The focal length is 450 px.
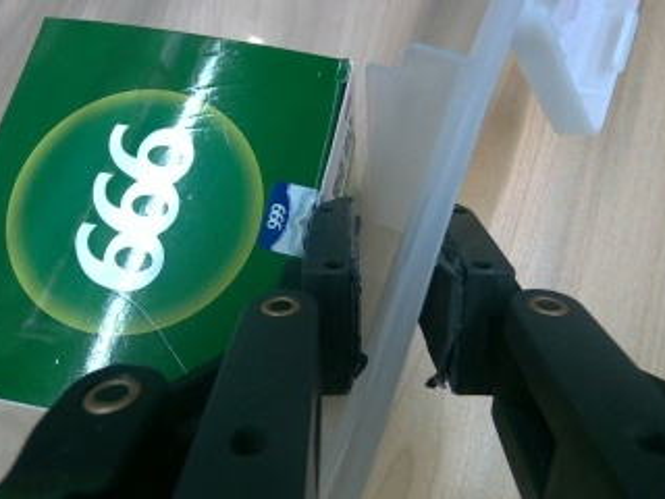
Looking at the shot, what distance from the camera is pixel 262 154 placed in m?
0.101

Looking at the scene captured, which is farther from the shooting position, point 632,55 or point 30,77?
point 632,55

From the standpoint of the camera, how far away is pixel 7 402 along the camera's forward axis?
93mm

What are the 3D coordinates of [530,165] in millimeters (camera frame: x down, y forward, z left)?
(-34, 175, -79)

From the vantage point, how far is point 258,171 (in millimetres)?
100

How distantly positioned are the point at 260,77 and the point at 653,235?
0.509 feet

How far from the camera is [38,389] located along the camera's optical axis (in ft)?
0.304

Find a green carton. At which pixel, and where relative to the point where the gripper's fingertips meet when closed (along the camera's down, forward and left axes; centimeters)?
(125,208), offset (-1.1, -1.1, 6.1)

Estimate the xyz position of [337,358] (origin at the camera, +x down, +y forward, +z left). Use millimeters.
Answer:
(19, 79, -1)

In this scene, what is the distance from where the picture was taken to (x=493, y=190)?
0.174 meters

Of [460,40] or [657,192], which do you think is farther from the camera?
[460,40]

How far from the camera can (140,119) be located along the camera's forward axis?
104 millimetres

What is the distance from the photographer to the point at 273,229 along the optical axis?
0.097 metres

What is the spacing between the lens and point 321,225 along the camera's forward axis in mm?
94

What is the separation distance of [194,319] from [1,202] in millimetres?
51

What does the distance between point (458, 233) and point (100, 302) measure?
7.4 cm
